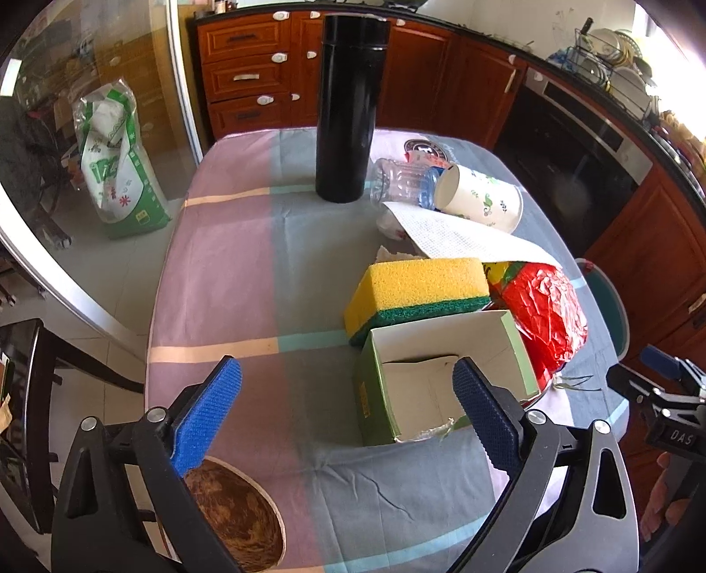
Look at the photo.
<question>What's the z-distance of the tall black flask @ (x=348, y=111) from the camera?</question>
<answer>~23.4 centimetres</answer>
<question>At what distance from the camera does the spot at (x=478, y=160) appear?</question>
<answer>~44.5 centimetres</answer>
<question>How far is the tall black flask @ (x=348, y=111) away from the spot at (x=478, y=160)?</question>
<answer>~34.2 centimetres</answer>
<question>Which object, the open green box @ (x=434, y=379) or the yellow sponge @ (x=416, y=287), has more distance to the camera?</question>
<answer>the open green box</answer>
